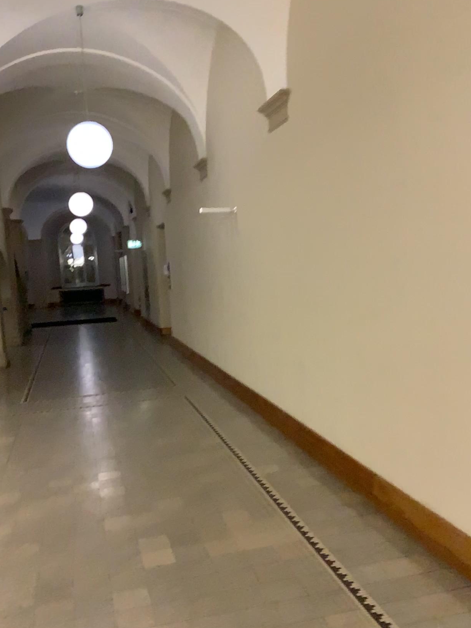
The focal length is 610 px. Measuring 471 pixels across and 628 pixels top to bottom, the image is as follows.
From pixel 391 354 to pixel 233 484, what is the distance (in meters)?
1.70

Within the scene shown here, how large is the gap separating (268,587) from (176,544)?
0.78 m

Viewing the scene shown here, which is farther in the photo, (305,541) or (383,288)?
(383,288)

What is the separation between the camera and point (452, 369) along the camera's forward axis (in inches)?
133

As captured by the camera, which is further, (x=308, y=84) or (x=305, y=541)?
(x=308, y=84)

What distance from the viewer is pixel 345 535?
386 centimetres

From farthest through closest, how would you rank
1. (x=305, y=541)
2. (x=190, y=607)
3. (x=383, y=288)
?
(x=383, y=288) → (x=305, y=541) → (x=190, y=607)

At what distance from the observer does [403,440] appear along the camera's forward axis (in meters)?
3.94

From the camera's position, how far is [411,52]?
11.5 ft

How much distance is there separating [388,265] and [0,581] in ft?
9.91

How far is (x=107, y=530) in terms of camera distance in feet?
13.5

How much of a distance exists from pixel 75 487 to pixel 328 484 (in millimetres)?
2027

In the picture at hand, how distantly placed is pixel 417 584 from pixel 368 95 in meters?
2.99

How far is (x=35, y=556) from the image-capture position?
12.4 ft

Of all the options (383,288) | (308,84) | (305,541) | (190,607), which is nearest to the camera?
(190,607)

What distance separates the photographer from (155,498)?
460cm

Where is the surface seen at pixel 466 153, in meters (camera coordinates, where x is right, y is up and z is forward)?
(1.18, 0.82, 3.12)

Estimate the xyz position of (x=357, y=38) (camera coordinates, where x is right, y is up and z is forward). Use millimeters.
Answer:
(827, 1872, 4144)

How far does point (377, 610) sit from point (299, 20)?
433 centimetres

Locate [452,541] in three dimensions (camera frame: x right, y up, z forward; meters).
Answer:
(1.20, -1.26, 3.40)

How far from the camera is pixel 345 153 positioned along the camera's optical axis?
4403mm

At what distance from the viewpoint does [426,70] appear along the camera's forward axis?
11.1 ft
